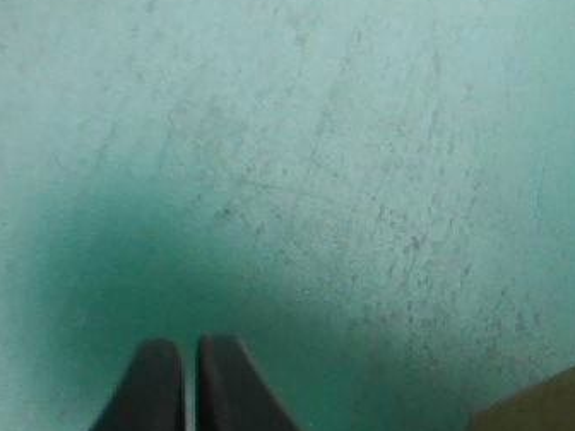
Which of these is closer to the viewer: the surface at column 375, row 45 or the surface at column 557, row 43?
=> The surface at column 375, row 45
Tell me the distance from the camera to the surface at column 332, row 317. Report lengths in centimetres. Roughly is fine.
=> About 35cm
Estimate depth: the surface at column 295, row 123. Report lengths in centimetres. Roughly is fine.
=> About 34cm
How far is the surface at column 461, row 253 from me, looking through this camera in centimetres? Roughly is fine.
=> About 41cm
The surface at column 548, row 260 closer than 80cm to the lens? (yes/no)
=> Yes
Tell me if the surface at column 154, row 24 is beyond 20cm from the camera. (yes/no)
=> Yes
